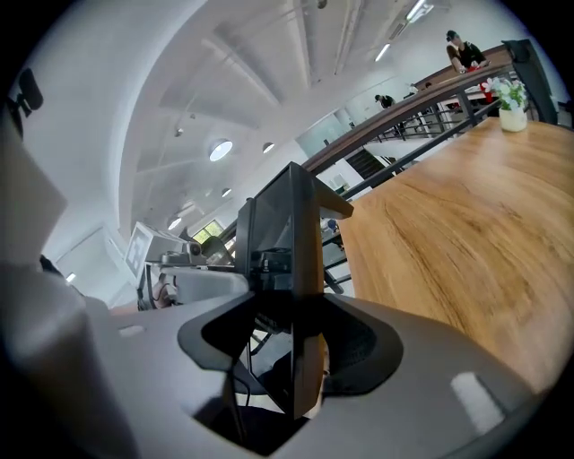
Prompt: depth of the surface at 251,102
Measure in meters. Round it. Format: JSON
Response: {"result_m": 3.4}

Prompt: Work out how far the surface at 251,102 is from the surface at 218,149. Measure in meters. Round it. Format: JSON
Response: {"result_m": 2.9}

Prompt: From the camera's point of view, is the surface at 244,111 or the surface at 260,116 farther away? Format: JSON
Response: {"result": "surface at 260,116"}

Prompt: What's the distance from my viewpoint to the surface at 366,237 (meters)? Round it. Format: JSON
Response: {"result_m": 0.3}

